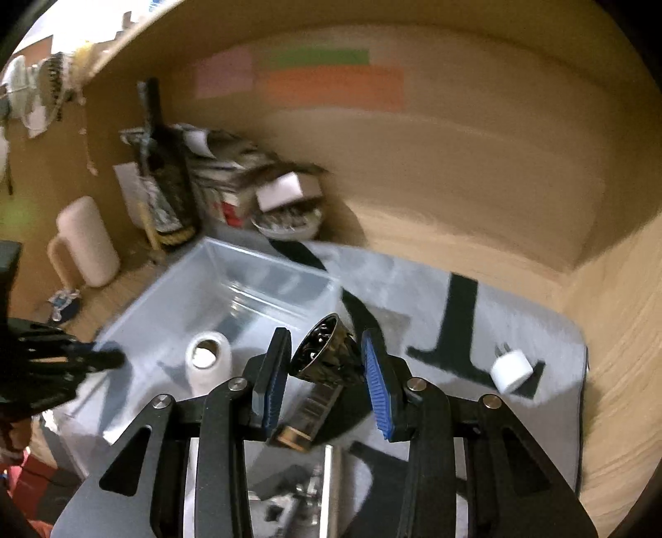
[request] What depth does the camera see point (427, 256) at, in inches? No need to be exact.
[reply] Roughly 15 inches.
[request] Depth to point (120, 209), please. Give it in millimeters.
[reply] Estimated at 369 millimeters.
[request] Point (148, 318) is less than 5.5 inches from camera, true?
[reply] no
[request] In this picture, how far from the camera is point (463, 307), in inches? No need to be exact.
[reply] Somewhere near 11 inches.
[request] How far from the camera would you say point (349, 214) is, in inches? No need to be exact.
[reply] 16 inches.
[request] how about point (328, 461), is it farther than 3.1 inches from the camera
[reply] yes
